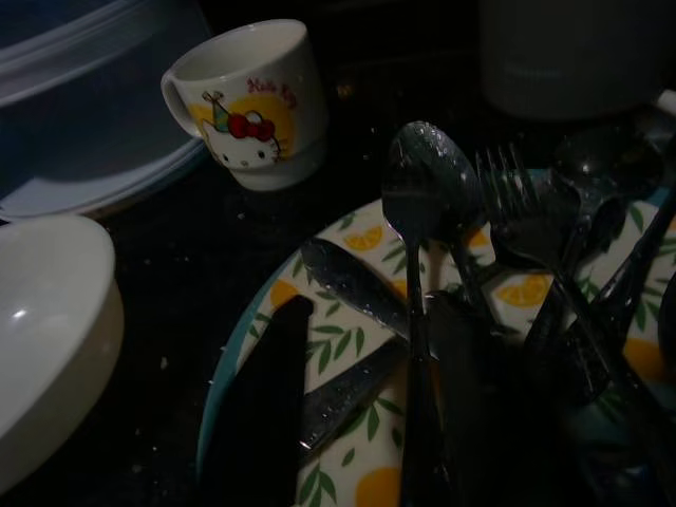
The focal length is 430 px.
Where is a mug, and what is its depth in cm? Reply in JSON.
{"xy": [248, 101], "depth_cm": 23.7}
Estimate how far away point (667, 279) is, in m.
0.149
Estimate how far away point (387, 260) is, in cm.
19.2
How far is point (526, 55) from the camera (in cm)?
25.0
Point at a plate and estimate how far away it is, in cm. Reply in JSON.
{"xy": [318, 349], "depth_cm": 16.9}
